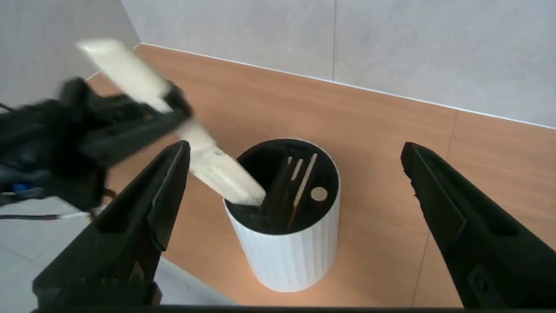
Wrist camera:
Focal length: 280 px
### Which is farther out, pixel [522, 67] or pixel [281, 170]?
The farther one is pixel [522, 67].

### depth of pixel [287, 42]
Measure in millimeters.
It's 754 mm away.

### Farther one, pixel [109, 132] or pixel [460, 83]?
That would be pixel [460, 83].

### Compute the depth of pixel [546, 177] in camera coordinates. Measure in millimeters.
It's about 541 mm away.

### Give me the depth of pixel [215, 87]. Measure in millimeters.
About 867 mm.

